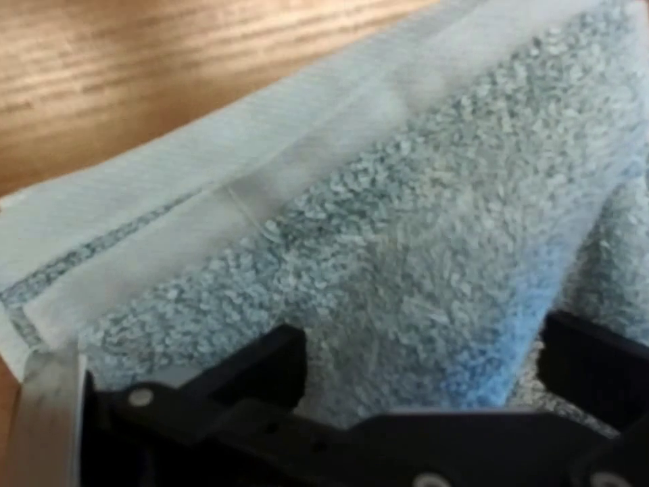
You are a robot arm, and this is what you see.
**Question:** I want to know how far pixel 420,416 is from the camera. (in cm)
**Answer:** around 9 cm

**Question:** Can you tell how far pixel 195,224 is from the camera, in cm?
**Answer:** around 13 cm

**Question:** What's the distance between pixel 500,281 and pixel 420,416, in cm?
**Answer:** around 6 cm

